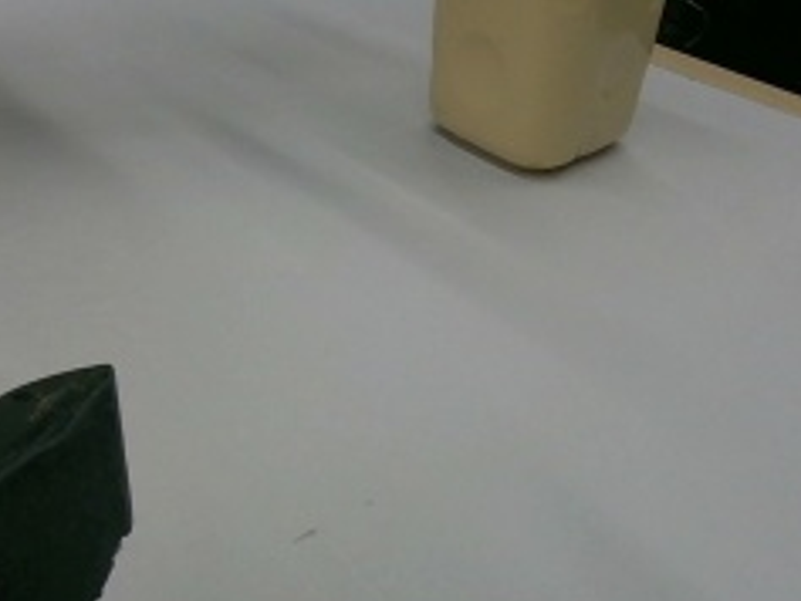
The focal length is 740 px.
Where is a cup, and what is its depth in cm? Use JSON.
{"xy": [549, 45], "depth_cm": 30.1}
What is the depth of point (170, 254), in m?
0.277
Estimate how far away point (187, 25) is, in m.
0.471
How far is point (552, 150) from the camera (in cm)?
33.2
